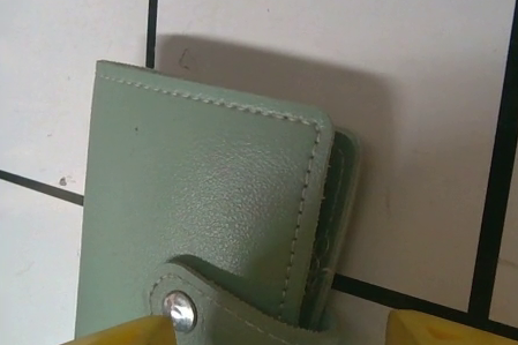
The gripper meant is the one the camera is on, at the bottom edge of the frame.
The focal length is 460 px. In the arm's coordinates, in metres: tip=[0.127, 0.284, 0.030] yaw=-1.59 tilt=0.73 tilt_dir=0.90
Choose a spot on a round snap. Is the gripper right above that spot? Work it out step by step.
Round snap: pixel (178, 310)
Where the gripper would land: (279, 338)
Error right in the image ≈ -0.024 m
Error up in the image ≈ 0.003 m
Image right, in the arm's axes = (cos(yaw), sin(yaw)) = (cos(-1.59), sin(-1.59)) = (-0.019, -1.000)
Image up, in the arm's axes = (-sin(yaw), cos(yaw)) = (1.000, -0.019)
Move = error right × image right + error up × image up = -0.024 × (-0.019, -1.000) + 0.003 × (1.000, -0.019) = (0.003, 0.024) m
Goal = tip + move = (0.127, 0.284) + (0.003, 0.024) = (0.130, 0.308) m
Length of the move = √(0.003² + 0.024²) = 0.024 m
Lined up (within 0.02 m)? 0.024 ≥ 0.02, so no
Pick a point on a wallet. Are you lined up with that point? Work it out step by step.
Wallet: pixel (201, 188)
Where the gripper would land: (279, 338)
Error right in the image ≈ -0.021 m
Error up in the image ≈ 0.031 m
Image right, in the arm's axes = (cos(yaw), sin(yaw)) = (cos(-1.59), sin(-1.59)) = (-0.019, -1.000)
Image up, in the arm's axes = (-sin(yaw), cos(yaw)) = (1.000, -0.019)
Move = error right × image right + error up × image up = -0.021 × (-0.019, -1.000) + 0.031 × (1.000, -0.019) = (0.031, 0.020) m
Goal = tip + move = (0.127, 0.284) + (0.031, 0.020) = (0.158, 0.304) m
Length of the move = √(0.031² + 0.020²) = 0.037 m
Lined up (within 0.02 m)? 0.037 ≥ 0.02, so no
